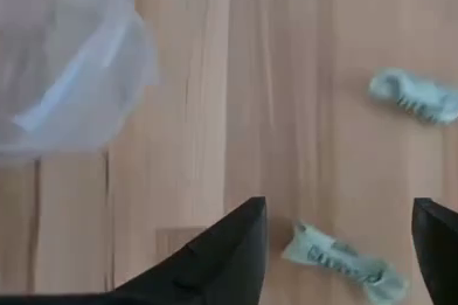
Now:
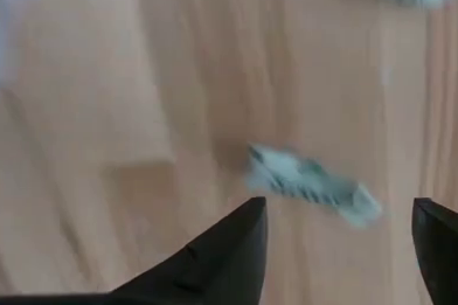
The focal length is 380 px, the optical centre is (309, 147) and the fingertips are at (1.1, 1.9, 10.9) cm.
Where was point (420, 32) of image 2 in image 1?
[437, 147]
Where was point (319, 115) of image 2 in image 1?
[356, 201]
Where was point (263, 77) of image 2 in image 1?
[312, 167]
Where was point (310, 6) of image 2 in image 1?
[356, 118]
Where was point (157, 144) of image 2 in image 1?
[214, 211]
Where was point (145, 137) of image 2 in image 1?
[205, 204]
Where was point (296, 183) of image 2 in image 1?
[330, 255]
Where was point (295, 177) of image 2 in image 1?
[330, 249]
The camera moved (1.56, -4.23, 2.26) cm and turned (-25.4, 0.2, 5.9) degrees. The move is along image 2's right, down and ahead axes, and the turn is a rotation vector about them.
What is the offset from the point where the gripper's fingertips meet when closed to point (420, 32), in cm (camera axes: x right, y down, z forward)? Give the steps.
Match in image 1: (437, 147)
Lens distortion: small
With the camera's turn undone = (437, 147) rotated by (25.4, -0.2, -5.9) degrees = (440, -49)
Disparity in y = -49 − 32 = -81 px
Pixels from centre = -49 − 147 = -196 px
Depth = (focal length × move down − pixels from centre × move ahead) / disparity = (380 × (-4.23) − (-196) × 2.26) / (-81) = (-1607.4 − (-442.96)) / (-81) = -1164.44 / (-81) = 14.4 cm
Right of the camera = (x − centre x) × depth / focal length = (420 − 309) × 14.4 / 380 = 4.2 cm
Down from the camera = (y − centre y) × depth / focal length = (32 − 147) × 14.4 / 380 = -4.4 cm
Offset = (right, down, depth) − fingertips = (4.2, -4.4, 14.4) − (1.1, 1.9, 10.9) = (3.1, -6.3, 3.5) cm
Between the fingers? no
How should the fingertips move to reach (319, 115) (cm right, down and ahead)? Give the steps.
Match in image 1: (356, 201)
Lens distortion: small
With the camera's turn undone = (356, 201) rotated by (25.4, -0.2, -5.9) degrees = (353, 23)
Disparity in y = 23 − 115 = -92 px
Pixels from centre = 23 − 147 = -124 px
Depth = (focal length × move down − pixels from centre × move ahead) / disparity = (380 × (-4.23) − (-124) × 2.26) / (-92) = (-1607.4 − (-280.24)) / (-92) = -1327.16 / (-92) = 14.4 cm
Right of the camera = (x − centre x) × depth / focal length = (319 − 309) × 14.4 / 380 = 0.4 cm
Down from the camera = (y − centre y) × depth / focal length = (115 − 147) × 14.4 / 380 = -1.2 cm
Offset = (right, down, depth) − fingertips = (0.4, -1.2, 14.4) − (1.1, 1.9, 10.9) = (-0.7, -3.1, 3.5) cm
Between the fingers? no
